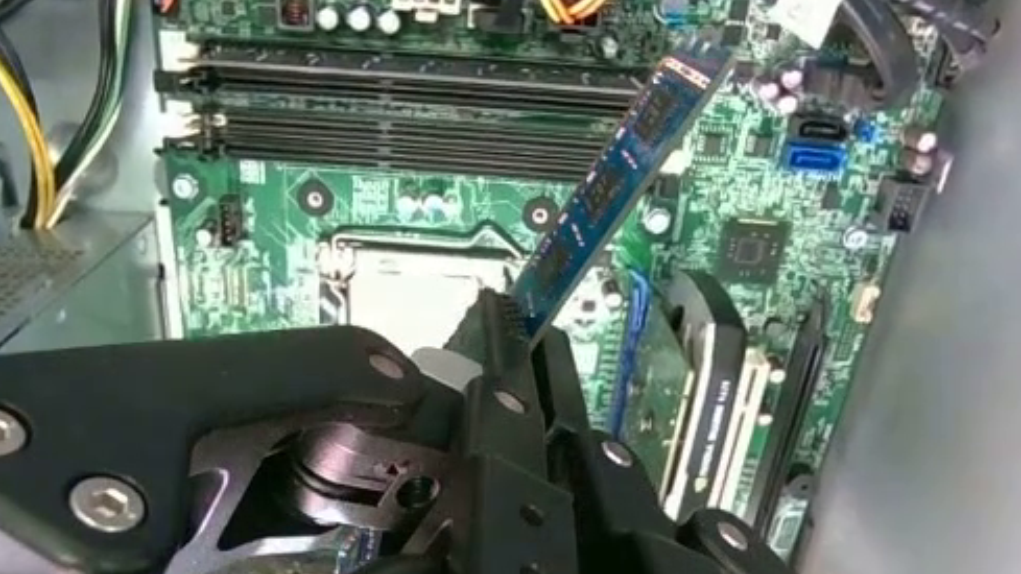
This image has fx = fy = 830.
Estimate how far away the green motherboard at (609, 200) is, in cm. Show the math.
Physical span ≈ 24.3 cm
Edge pixels: (160, 64), (881, 283)
Span in the image = √((881 − 160)² + (283 − 64)²) = 754 px
Depth = focal length × physical span / span in the image = 830 × 24.3 / 754 = 26.7 cm
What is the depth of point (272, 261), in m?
0.288
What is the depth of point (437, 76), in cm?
24.5
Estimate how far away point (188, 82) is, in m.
0.246
